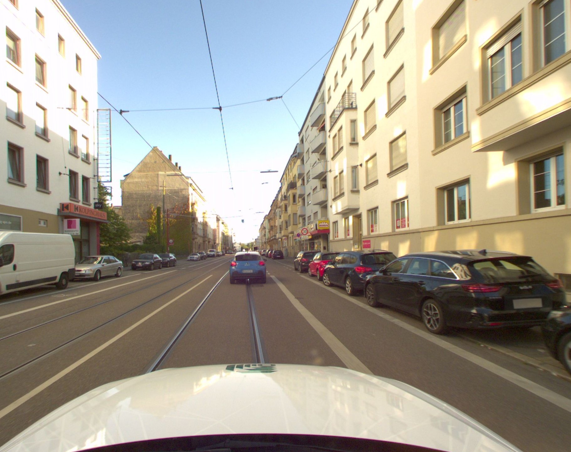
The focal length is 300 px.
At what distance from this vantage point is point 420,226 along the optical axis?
566 inches

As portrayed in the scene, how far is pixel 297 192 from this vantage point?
48.2 meters

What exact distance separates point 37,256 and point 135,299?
523 cm

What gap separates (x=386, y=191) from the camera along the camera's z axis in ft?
58.4

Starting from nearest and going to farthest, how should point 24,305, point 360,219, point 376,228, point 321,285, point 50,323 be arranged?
point 50,323, point 24,305, point 321,285, point 376,228, point 360,219

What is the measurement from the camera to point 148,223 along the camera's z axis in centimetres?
6170

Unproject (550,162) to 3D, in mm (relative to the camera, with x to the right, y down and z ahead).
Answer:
(6791, -1584, 9047)

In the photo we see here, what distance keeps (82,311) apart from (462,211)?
572 inches

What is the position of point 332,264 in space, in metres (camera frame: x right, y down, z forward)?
(1.81, 1.54, 12.45)

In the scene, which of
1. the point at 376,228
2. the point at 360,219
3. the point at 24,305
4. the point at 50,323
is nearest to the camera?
the point at 50,323

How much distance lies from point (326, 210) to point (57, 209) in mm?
24049

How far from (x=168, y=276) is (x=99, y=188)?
16.2m

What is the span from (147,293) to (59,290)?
481cm

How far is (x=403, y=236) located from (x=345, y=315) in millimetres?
9713

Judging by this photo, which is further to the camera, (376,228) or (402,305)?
(376,228)

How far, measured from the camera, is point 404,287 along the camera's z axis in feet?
22.5

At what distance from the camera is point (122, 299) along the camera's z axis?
9300mm

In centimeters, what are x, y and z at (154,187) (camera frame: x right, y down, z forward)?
(-2805, -807, 6262)

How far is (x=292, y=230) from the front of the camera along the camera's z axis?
4802 cm

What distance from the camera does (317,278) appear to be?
16.5 metres

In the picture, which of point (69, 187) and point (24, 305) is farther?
point (69, 187)

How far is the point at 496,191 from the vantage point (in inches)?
405

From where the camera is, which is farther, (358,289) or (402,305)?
(358,289)
